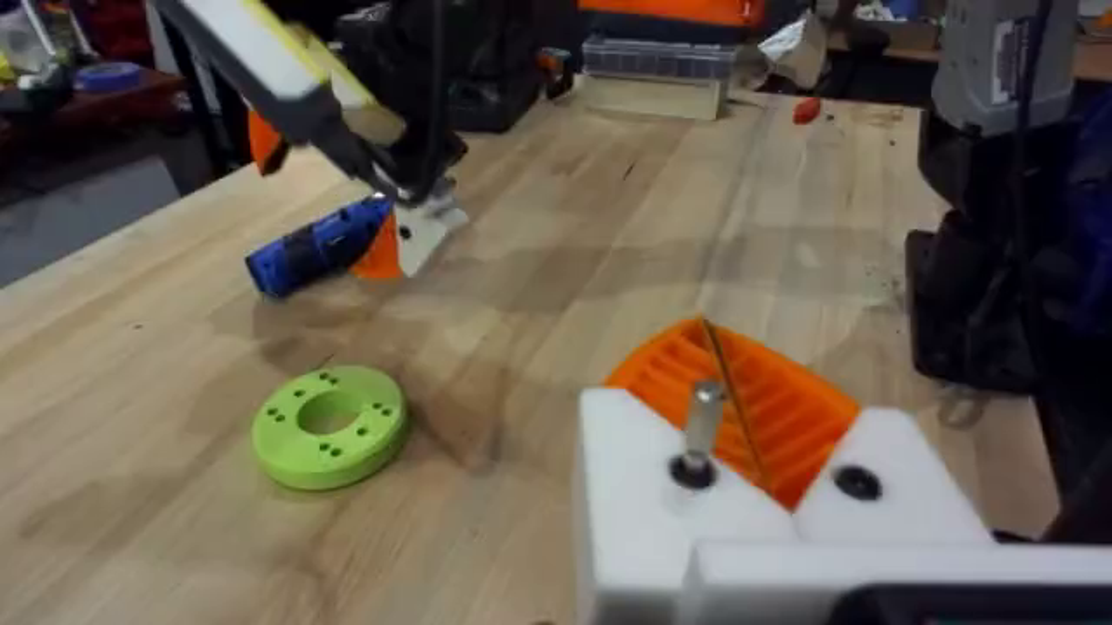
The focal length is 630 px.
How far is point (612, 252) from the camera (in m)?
0.563
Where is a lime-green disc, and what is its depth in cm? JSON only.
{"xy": [315, 459], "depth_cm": 34.8}
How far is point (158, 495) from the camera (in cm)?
35.4
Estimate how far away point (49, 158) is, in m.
1.288
